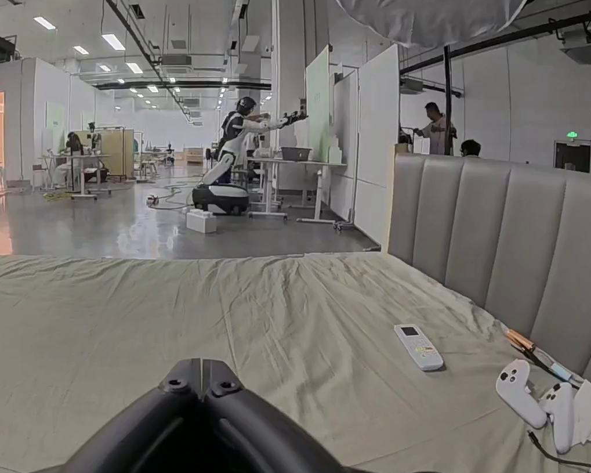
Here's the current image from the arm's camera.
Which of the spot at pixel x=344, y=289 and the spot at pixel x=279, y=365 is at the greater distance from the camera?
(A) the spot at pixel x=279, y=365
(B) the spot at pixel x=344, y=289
(B)
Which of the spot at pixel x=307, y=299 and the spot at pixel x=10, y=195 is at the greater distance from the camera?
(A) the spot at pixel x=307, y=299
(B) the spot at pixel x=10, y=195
(B)
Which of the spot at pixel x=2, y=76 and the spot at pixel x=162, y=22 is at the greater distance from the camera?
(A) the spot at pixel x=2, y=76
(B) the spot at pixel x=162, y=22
(B)
